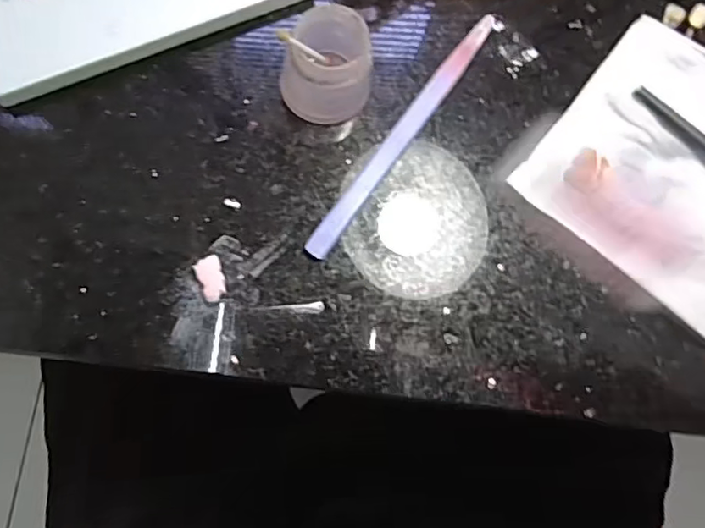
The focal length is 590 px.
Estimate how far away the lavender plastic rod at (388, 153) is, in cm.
25.8
